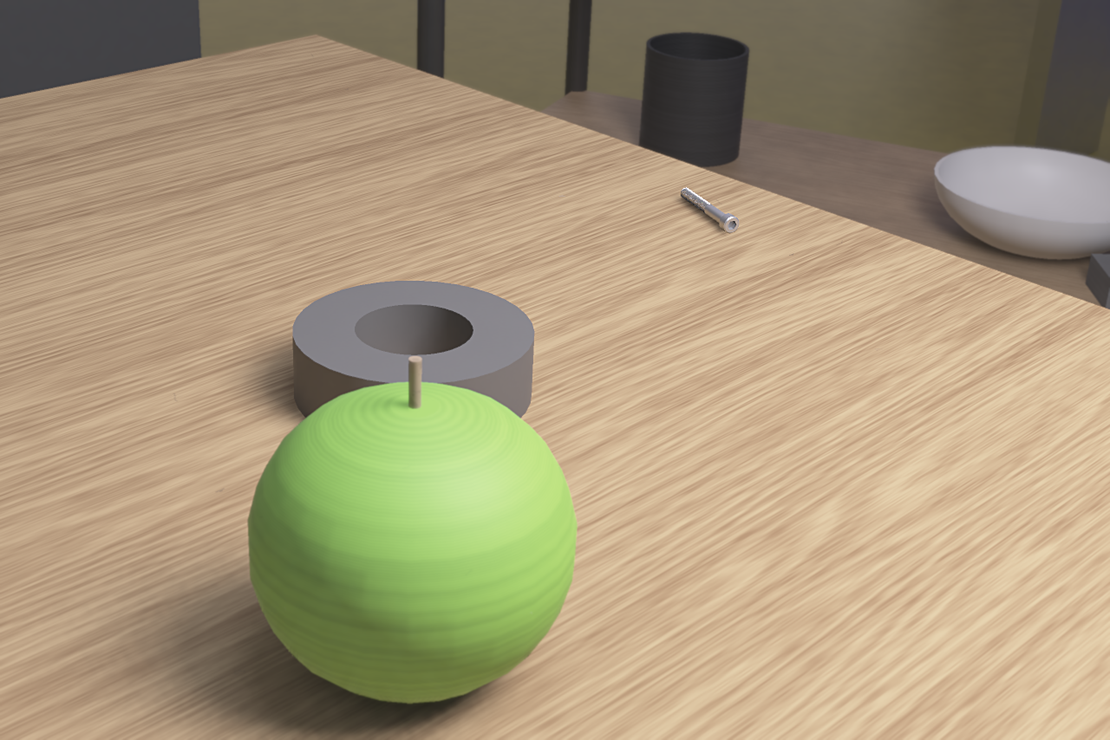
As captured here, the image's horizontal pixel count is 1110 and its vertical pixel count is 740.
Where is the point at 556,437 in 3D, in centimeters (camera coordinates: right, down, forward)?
(0.0, 1.8, 43.6)

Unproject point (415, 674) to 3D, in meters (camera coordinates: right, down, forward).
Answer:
(-0.026, 0.057, 0.310)

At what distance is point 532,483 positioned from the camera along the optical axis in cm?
31.5

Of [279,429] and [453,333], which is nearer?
[279,429]

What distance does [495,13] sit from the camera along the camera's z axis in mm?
4145

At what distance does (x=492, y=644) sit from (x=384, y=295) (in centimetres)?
17.5

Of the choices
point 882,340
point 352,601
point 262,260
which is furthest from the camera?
point 262,260

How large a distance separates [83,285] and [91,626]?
0.181 m

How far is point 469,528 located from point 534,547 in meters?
0.015

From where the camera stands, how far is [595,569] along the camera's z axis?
1.250ft

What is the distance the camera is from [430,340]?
46.6cm

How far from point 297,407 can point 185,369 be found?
0.130ft

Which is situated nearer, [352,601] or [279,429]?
[352,601]

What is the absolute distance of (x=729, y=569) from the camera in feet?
1.259

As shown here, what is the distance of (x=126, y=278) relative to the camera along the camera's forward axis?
1.687 feet

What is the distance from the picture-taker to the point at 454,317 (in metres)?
0.459

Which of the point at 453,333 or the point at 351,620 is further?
the point at 453,333

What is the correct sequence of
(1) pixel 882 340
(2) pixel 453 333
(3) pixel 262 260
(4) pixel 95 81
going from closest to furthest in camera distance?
1. (2) pixel 453 333
2. (1) pixel 882 340
3. (3) pixel 262 260
4. (4) pixel 95 81

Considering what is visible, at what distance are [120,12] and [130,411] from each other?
17.21 inches

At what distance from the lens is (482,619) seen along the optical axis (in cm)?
30.7

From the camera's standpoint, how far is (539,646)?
1.160 feet

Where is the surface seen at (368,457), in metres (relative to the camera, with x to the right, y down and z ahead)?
(-0.035, 0.016, 0.308)

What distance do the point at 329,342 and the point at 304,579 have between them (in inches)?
5.49
